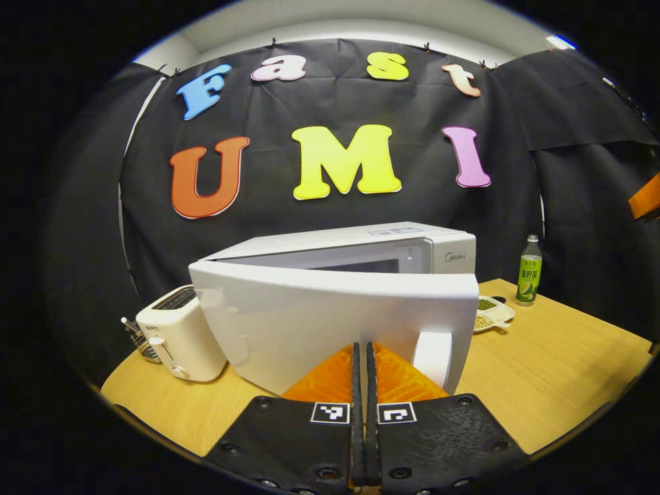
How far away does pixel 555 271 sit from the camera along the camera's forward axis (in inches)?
22.59

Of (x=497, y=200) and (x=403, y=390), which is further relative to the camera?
(x=497, y=200)

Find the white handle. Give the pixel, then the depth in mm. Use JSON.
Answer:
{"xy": [432, 357], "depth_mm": 104}

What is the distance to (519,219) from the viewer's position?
66.5cm

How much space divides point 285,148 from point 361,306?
2.239ft

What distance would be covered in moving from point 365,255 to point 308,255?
0.251 feet

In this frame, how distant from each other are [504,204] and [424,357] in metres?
0.890

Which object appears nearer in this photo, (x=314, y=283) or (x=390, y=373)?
(x=390, y=373)

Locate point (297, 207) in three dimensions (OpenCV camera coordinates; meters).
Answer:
(-0.106, -0.143, 0.681)

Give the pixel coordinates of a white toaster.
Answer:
(179, 333)

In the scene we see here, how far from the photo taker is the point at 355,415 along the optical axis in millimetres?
63

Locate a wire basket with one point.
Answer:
(141, 340)

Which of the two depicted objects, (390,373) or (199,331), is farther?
(199,331)

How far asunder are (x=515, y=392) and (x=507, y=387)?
21mm

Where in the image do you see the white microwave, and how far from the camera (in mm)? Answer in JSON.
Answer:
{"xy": [440, 251], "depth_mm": 262}

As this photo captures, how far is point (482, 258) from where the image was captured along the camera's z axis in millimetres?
688

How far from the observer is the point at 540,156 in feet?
1.846

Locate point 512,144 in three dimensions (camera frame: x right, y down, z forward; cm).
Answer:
(78.3, -54.9, 62.3)

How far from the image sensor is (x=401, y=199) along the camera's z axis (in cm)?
69.2

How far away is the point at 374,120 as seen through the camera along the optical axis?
2.157 ft

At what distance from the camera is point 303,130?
64.9cm

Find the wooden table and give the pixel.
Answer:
(550, 364)
